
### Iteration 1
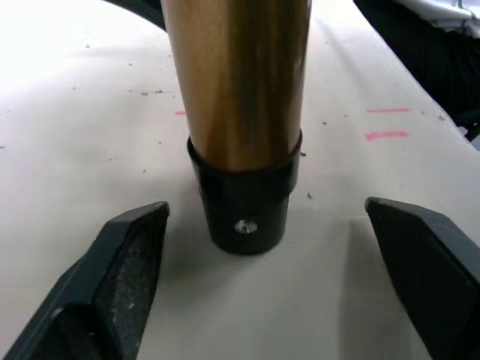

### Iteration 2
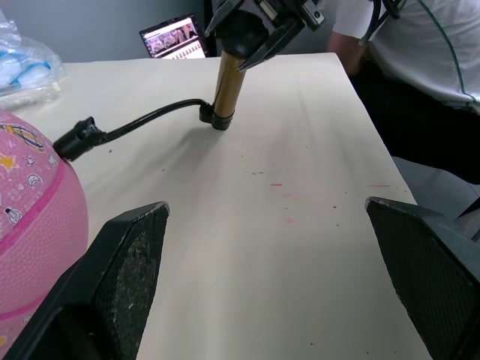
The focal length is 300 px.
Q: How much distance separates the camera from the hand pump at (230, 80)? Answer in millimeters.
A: 317
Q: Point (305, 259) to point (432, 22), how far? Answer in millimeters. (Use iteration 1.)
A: 708
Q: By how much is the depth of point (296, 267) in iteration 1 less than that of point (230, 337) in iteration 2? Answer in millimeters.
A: 93
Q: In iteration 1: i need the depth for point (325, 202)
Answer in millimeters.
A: 116
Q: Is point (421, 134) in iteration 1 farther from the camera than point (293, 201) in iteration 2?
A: No
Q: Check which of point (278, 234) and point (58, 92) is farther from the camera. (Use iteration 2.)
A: point (58, 92)
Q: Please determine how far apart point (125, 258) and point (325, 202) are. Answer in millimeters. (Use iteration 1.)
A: 78
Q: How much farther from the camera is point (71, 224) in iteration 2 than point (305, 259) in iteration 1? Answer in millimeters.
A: 76
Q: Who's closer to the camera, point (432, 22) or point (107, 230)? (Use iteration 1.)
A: point (107, 230)
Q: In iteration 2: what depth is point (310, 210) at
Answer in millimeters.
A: 282
